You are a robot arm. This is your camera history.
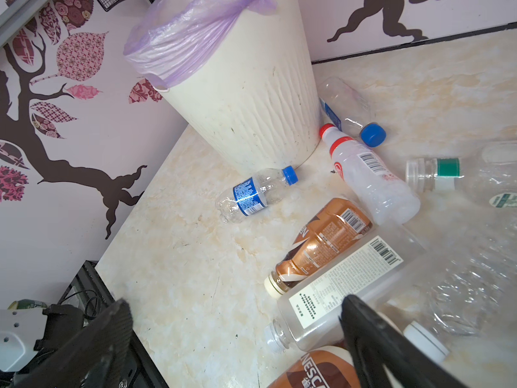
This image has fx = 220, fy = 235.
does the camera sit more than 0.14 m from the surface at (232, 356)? Yes.
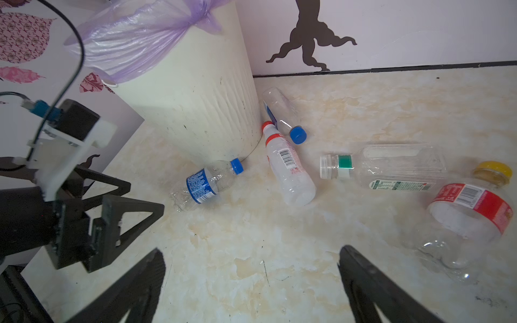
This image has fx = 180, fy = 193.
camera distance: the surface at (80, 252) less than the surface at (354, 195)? Yes.
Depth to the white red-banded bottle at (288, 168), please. 0.311 m.
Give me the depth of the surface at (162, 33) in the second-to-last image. 0.209 m.
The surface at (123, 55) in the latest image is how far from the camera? 0.208 m.
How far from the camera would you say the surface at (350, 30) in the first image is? 0.513 m.
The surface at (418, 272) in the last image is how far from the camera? 0.235 m.
